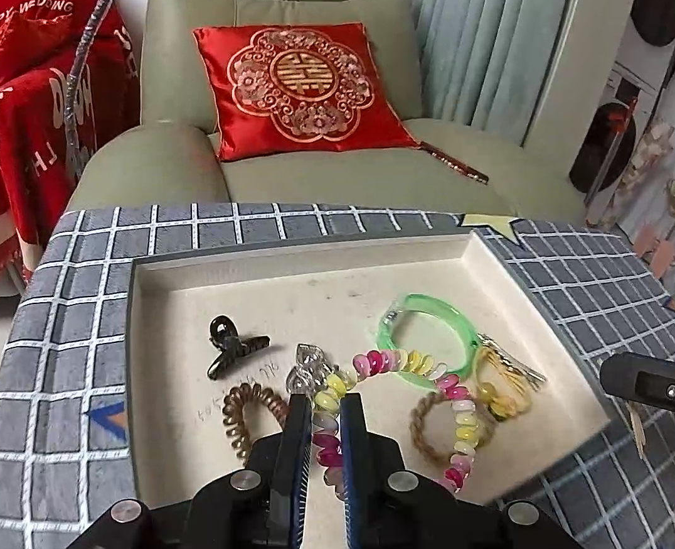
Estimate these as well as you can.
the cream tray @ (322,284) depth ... 11.7 inches
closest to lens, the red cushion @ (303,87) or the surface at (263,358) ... the surface at (263,358)
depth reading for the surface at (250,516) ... 2.7 inches
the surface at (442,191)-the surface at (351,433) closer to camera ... the surface at (351,433)
